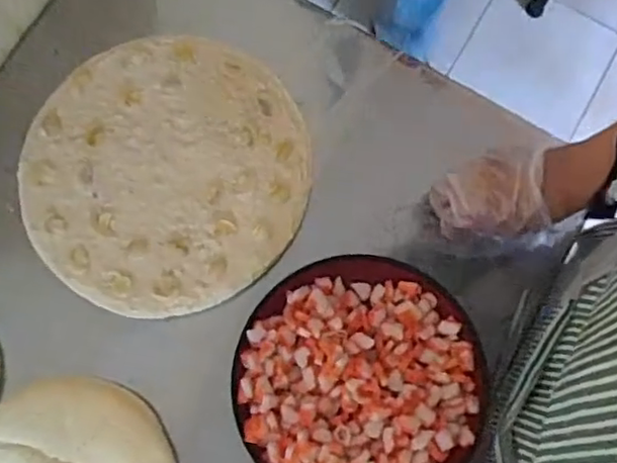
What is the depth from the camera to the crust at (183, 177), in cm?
62.4
